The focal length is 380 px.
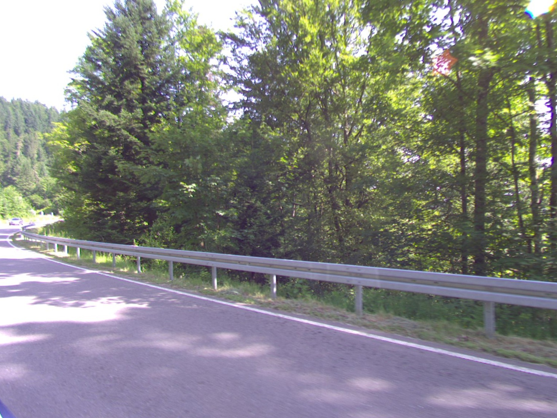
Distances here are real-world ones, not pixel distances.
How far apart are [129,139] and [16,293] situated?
15658 millimetres

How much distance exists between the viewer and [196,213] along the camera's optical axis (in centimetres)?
1493

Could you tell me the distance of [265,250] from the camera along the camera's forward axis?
15.6m

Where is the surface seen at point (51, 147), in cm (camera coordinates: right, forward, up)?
(-1846, 3171, 487)

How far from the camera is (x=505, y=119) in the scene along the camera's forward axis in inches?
353

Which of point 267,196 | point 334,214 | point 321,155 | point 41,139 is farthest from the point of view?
point 41,139

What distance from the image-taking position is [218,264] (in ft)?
28.4

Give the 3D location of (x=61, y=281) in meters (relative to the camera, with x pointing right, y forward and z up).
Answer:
(-5.73, 10.20, -1.86)

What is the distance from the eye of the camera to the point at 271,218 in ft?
50.0

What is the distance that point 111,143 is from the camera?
26277 millimetres

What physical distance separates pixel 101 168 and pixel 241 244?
45.7 feet

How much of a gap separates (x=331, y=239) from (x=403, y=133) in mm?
6484

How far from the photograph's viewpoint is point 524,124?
11.3 meters

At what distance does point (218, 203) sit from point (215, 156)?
1.69 meters

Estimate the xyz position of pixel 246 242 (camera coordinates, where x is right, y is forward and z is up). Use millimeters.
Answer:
(-1113, 13333, -1124)

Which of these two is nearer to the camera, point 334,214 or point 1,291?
point 1,291

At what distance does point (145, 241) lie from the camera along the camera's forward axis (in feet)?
67.9

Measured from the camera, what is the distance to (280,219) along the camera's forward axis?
14.6m

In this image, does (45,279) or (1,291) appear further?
(45,279)

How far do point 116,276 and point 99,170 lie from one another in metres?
15.2

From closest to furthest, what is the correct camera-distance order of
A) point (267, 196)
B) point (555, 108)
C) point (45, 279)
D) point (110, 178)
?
point (555, 108), point (45, 279), point (267, 196), point (110, 178)

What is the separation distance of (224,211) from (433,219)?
23.5 feet
